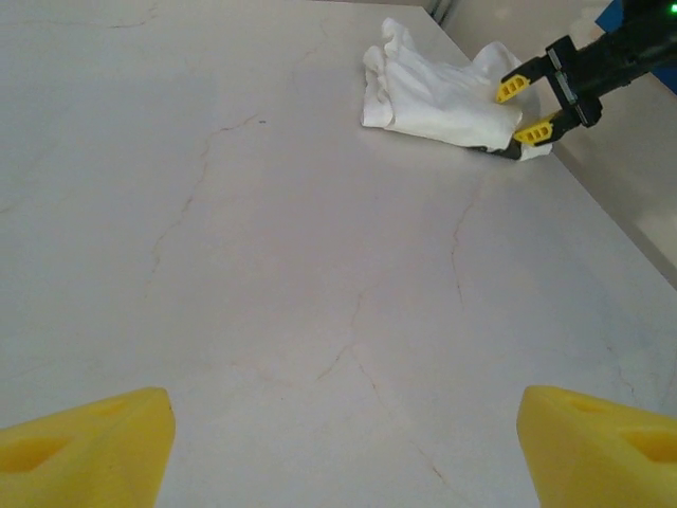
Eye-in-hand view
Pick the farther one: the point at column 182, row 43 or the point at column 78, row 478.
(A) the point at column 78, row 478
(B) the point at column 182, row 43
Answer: B
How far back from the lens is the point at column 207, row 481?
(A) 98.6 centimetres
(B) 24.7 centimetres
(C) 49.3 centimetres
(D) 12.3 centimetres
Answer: B
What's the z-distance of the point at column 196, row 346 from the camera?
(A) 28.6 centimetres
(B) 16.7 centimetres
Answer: A
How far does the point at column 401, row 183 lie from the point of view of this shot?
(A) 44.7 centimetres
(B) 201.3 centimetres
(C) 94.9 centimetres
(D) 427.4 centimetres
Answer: A
